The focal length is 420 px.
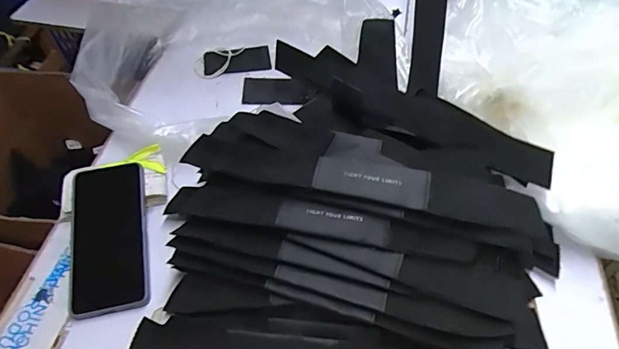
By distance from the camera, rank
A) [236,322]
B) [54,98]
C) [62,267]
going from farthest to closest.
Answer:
[54,98] > [62,267] > [236,322]

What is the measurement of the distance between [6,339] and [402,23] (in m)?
0.650

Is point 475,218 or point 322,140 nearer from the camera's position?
point 475,218

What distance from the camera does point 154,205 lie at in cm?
49.2

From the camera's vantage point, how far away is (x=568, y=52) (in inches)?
17.55

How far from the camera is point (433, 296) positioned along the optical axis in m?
0.373

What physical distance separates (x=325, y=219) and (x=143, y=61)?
437 mm

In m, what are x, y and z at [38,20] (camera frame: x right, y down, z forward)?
(-0.510, -0.289, 0.795)

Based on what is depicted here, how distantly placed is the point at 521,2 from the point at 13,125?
115.3 centimetres

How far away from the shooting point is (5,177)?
3.118 ft

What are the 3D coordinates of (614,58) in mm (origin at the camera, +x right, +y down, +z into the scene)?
(308, -117, 426)

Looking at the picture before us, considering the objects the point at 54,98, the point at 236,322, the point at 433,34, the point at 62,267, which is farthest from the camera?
the point at 54,98

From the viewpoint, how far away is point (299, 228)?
39.1cm

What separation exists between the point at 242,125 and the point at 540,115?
1.090ft

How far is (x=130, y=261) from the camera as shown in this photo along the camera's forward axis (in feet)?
1.666

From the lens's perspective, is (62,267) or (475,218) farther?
(62,267)

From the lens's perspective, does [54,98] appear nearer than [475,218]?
No

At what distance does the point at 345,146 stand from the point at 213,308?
20.1 centimetres

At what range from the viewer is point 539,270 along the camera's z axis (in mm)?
447

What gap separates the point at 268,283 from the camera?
1.270 ft

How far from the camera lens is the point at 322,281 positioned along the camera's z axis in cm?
38.6

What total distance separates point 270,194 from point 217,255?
3.09 inches

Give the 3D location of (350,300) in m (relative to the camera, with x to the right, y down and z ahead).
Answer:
(0.037, 0.113, 0.379)
